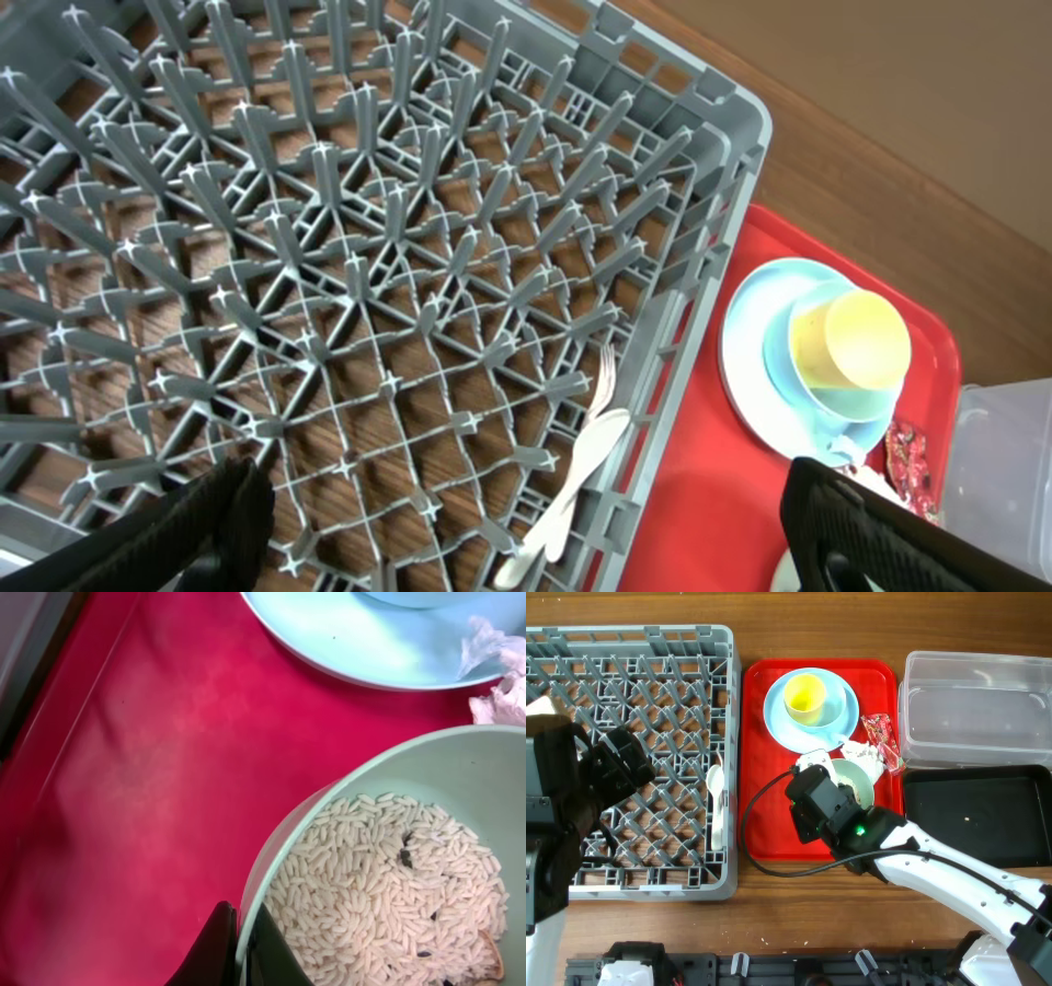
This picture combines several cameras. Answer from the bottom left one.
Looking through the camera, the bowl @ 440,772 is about 113 millimeters away.
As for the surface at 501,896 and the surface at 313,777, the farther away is the surface at 313,777.
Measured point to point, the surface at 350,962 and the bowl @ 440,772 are 66 millimeters apart.
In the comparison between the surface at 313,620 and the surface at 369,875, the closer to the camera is the surface at 369,875.
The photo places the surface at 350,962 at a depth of 115 millimeters.
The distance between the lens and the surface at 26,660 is 150 millimeters.
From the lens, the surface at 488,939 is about 122 millimeters away.
